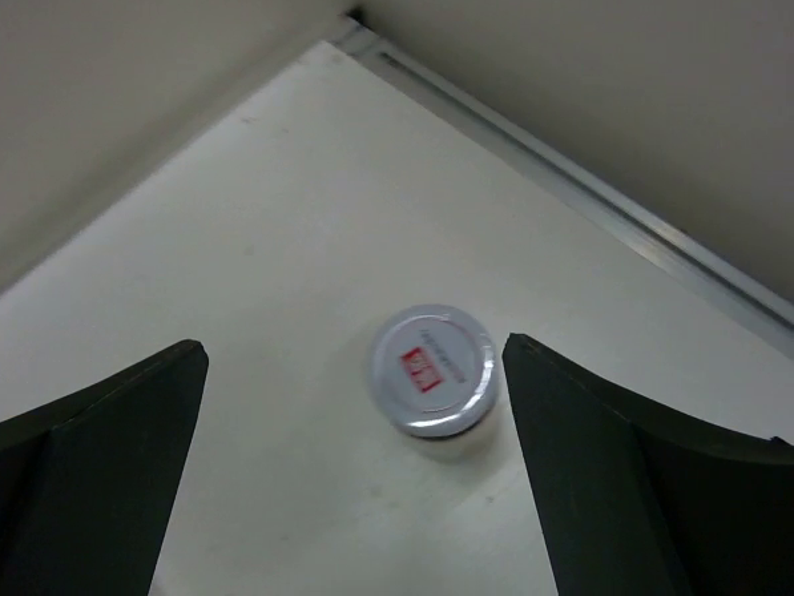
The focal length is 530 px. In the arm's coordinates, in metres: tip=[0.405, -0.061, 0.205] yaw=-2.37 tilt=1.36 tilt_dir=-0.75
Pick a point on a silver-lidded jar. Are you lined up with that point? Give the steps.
Silver-lidded jar: at (435, 375)
Spot straight below the gripper: (411, 418)
Gap right in the picture ≈ 0.012 m
Gap up in the picture ≈ 0.018 m
Picture right, in the arm's axes = (cos(yaw), sin(yaw)) = (cos(-2.37), sin(-2.37)) = (-0.717, -0.697)
Picture up, in the arm's axes = (-sin(yaw), cos(yaw)) = (0.697, -0.717)
Move = gap right · picture right + gap up · picture up = 0.012 · (-0.717, -0.697) + 0.018 · (0.697, -0.717) = (0.004, -0.021) m
Goal = tip + move = (0.405, -0.061) + (0.004, -0.021) = (0.409, -0.082) m
Length of the move = √(0.004² + (-0.021)²) = 0.021 m
Lined up (within 0.02 m)? 0.021 ≥ 0.02, so no
